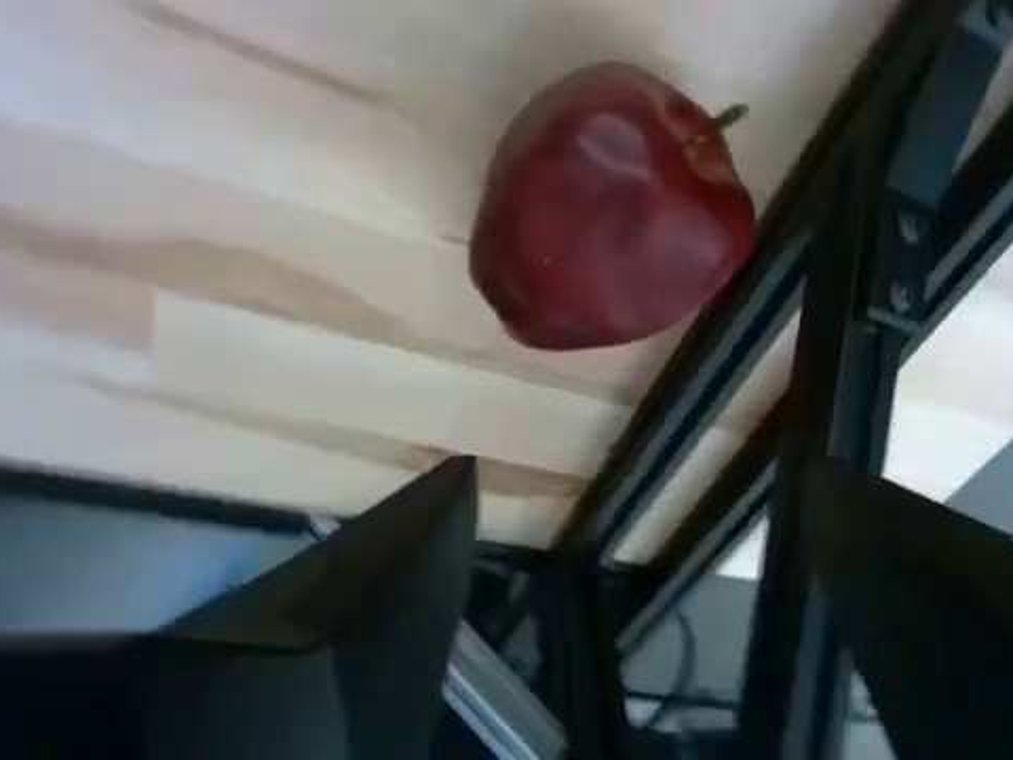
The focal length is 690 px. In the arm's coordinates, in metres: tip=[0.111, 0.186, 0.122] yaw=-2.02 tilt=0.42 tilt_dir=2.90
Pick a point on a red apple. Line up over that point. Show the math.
Red apple: pixel (610, 207)
Spot straight below the gripper: (613, 243)
Offset right in the image ≈ 0.000 m
Offset up in the image ≈ 0.008 m
Image right, in the arm's axes = (cos(yaw), sin(yaw)) = (cos(-2.02), sin(-2.02)) = (-0.434, -0.901)
Image up, in the arm's axes = (-sin(yaw), cos(yaw)) = (0.901, -0.434)
Move = offset right × image right + offset up × image up = 0.000 × (-0.434, -0.901) + 0.008 × (0.901, -0.434) = (0.007, -0.003) m
Goal = tip + move = (0.111, 0.186) + (0.007, -0.003) = (0.118, 0.183) m
Distance to move = √(0.007² + (-0.003)²) = 0.008 m
Lined up before the move (within 0.02 m)? 0.008 < 0.02, so yes
